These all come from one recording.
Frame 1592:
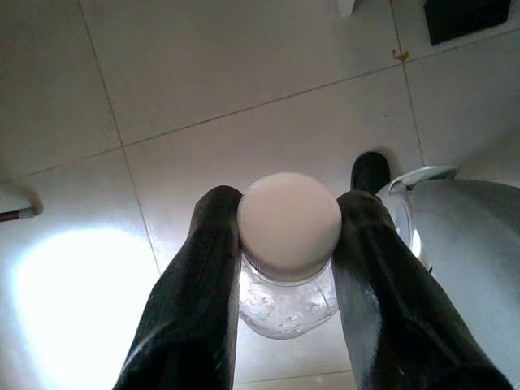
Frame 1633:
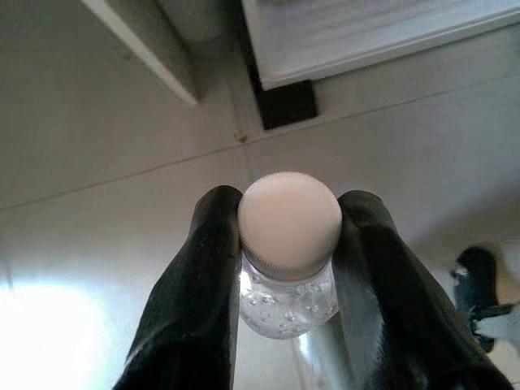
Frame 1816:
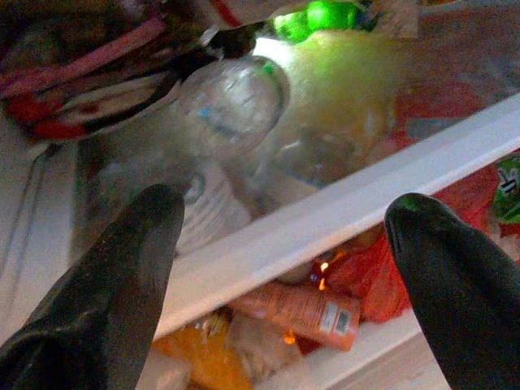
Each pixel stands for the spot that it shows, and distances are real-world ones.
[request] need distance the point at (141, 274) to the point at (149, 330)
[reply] 1.6 centimeters.
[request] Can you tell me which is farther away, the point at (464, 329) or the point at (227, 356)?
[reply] The point at (227, 356).
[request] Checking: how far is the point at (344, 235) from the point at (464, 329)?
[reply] 10.7 centimeters.
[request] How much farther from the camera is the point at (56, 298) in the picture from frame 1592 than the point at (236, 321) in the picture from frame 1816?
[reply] 49.0 centimeters.
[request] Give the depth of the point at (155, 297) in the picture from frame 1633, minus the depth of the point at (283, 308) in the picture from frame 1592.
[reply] -4.5 centimeters.
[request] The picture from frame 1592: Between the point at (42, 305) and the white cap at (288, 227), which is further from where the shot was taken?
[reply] The point at (42, 305).
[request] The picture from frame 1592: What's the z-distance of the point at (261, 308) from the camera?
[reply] 10.8 centimeters.
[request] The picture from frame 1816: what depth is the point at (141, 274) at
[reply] 7.0 centimeters.
